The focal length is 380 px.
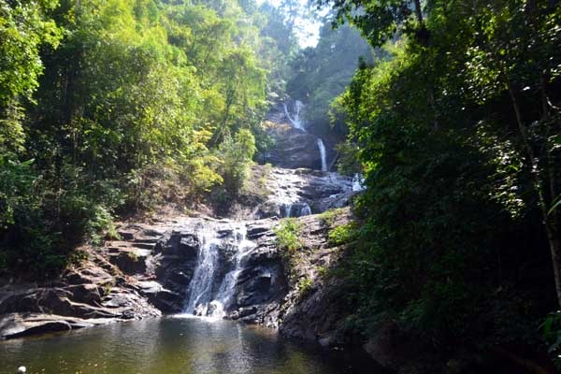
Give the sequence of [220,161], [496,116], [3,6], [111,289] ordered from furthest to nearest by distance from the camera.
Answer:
[220,161]
[111,289]
[3,6]
[496,116]

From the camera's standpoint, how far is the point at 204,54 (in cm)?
2836

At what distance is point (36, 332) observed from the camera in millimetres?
11188

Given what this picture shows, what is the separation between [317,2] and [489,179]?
678 centimetres

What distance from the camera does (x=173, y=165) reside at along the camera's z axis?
69.5 ft

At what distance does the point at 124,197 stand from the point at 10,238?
4862 mm

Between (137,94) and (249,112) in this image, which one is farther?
(249,112)

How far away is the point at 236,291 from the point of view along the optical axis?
51.2 feet

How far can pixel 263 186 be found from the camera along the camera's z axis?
2589 cm

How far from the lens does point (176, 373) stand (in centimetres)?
776

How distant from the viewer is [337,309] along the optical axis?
1073cm

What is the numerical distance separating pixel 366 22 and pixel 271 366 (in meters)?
8.57

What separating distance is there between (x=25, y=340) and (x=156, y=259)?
6343mm

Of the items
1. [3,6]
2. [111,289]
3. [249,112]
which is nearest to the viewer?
[3,6]

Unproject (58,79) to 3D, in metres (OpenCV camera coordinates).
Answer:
(-9.78, -4.76, 16.67)

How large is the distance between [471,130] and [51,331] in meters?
12.5

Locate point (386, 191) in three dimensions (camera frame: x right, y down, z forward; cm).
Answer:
(188, 7, 670)

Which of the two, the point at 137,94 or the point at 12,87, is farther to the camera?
the point at 137,94

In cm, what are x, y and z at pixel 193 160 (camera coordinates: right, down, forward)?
(-505, -154, 2188)

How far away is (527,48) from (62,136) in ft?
58.6

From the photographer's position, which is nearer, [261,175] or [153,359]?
[153,359]

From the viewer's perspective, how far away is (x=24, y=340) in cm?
1038

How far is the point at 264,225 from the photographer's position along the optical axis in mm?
19250
